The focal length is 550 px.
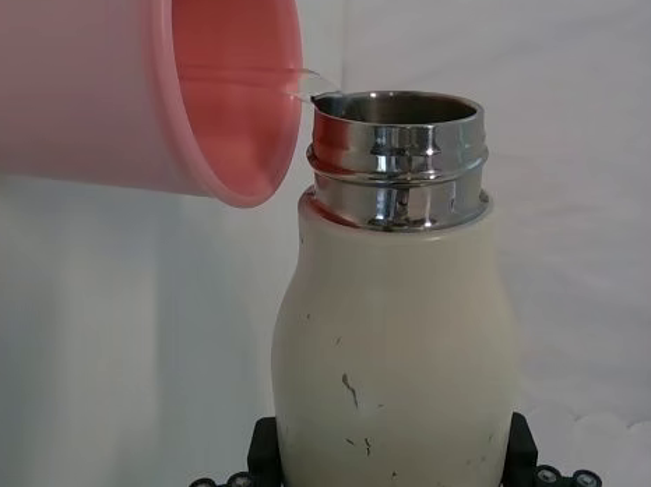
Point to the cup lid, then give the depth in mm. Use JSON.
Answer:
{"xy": [101, 53], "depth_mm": 102}

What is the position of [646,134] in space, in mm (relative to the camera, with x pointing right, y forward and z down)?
(249, 410, -85)

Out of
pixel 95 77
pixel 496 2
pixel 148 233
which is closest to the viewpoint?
pixel 95 77

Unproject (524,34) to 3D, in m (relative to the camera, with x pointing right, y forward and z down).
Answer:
(0.163, 0.441, -0.172)

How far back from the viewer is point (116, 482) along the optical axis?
215mm

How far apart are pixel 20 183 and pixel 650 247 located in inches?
16.38

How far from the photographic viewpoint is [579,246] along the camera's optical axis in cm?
42.3

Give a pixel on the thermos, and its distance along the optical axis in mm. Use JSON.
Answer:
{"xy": [393, 373], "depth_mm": 120}

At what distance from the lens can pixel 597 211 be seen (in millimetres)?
420

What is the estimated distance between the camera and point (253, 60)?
0.154 meters

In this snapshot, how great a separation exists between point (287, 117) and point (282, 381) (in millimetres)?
71

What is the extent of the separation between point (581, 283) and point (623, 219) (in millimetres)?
60

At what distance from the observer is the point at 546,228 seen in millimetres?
432

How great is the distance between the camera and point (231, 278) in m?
0.305

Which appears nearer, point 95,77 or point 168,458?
point 95,77

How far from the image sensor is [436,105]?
5.43 inches

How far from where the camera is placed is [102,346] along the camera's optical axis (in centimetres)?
20.7

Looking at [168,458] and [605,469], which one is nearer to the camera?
[168,458]

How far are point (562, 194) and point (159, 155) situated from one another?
15.32 inches
